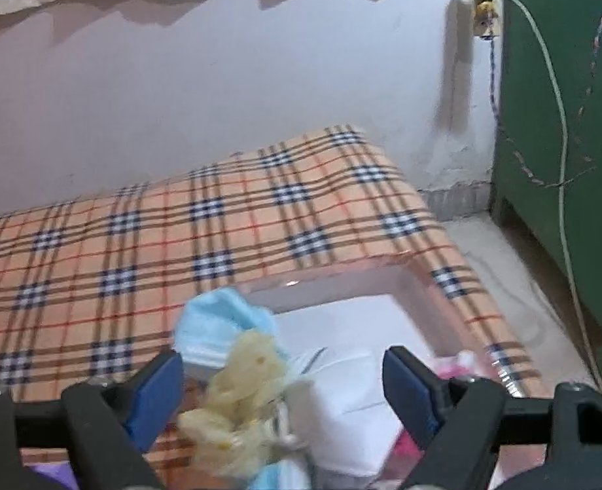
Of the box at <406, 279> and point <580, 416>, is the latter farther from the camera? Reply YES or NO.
NO
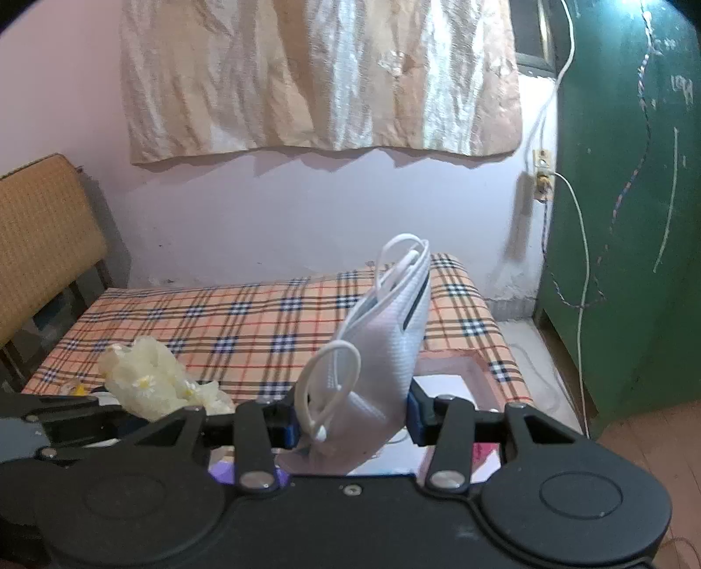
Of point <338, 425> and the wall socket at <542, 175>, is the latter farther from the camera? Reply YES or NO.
YES
